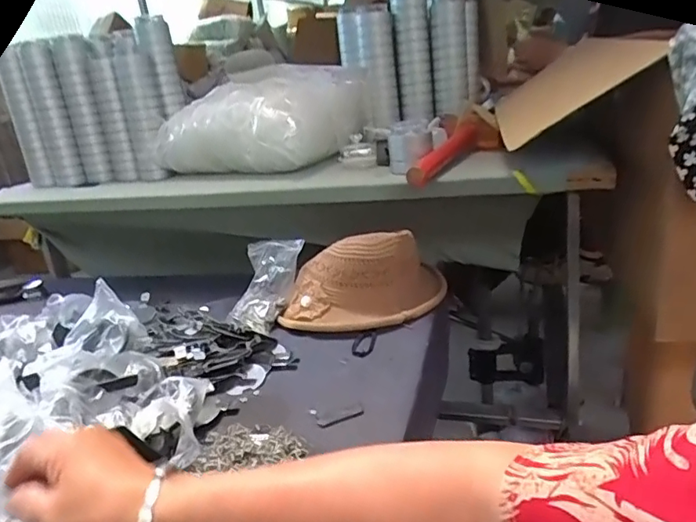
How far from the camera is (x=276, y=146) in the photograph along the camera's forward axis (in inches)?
33.16

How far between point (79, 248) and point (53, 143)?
24.9 centimetres

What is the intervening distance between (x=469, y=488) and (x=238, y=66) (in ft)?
2.76

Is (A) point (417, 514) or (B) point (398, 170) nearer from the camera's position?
(A) point (417, 514)

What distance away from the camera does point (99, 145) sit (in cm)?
103.4

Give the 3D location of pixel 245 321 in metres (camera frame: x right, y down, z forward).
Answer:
(-0.149, 0.088, 0.769)

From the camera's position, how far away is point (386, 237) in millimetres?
734

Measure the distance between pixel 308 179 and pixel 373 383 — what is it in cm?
35.8

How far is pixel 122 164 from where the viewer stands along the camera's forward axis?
103.3cm

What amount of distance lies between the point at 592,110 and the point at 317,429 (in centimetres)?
49.7

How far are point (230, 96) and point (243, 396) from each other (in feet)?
1.72

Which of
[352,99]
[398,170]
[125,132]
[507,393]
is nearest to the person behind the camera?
[398,170]

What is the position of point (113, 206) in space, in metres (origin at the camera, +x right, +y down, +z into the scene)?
(-0.428, -0.099, 0.963)

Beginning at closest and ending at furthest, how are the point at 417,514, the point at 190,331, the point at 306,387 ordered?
1. the point at 417,514
2. the point at 306,387
3. the point at 190,331

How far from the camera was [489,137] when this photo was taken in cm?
85.5

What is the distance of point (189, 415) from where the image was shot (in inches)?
21.42

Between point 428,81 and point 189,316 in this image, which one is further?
point 428,81

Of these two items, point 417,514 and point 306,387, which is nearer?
point 417,514

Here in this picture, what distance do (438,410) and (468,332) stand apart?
19.7cm

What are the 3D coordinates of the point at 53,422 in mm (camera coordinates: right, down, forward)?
(-284, 155, 511)

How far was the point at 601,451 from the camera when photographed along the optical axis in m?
0.27

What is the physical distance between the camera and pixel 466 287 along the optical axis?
1.60 metres

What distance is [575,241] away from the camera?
128.9cm
